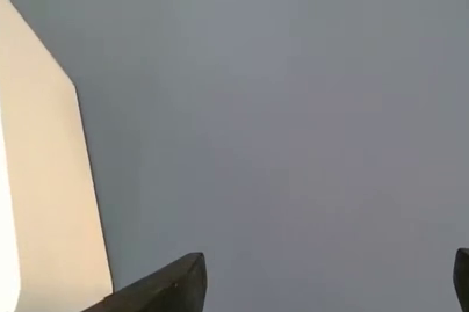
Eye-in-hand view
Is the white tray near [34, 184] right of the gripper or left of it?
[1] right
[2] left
2
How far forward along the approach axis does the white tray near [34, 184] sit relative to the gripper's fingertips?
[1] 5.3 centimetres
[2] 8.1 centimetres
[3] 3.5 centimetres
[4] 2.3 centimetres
1
